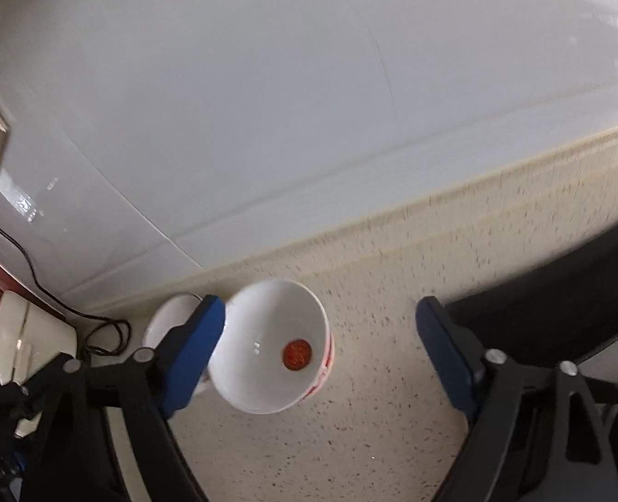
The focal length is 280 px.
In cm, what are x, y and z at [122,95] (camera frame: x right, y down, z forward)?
(-11.0, -8.6, 11.9)

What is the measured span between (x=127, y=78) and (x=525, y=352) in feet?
0.964

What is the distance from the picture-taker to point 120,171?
162 millimetres

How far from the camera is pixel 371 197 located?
0.617 feet

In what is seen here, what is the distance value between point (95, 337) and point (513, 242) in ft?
1.993

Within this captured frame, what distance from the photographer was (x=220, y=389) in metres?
0.171

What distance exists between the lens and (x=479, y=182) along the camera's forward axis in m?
0.183

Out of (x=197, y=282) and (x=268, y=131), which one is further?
(x=197, y=282)

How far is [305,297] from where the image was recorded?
19.5 centimetres

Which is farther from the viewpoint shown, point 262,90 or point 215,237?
point 215,237

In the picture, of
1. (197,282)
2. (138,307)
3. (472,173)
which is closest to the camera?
(472,173)

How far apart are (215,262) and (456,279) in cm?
20.0

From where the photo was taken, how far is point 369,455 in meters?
0.149

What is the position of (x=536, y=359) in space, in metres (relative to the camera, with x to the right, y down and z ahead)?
(0.146, 0.075, 0.130)

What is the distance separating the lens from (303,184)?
17.6cm

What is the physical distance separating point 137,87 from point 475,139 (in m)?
0.207

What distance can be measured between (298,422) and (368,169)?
0.188 metres

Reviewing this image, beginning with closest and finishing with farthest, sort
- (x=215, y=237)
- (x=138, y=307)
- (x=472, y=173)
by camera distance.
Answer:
(x=472, y=173), (x=215, y=237), (x=138, y=307)

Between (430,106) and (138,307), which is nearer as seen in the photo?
(430,106)

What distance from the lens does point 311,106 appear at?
134mm

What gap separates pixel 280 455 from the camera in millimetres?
173

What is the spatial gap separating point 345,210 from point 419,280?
0.270ft

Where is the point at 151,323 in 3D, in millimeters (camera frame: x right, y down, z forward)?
(-157, 74, 245)
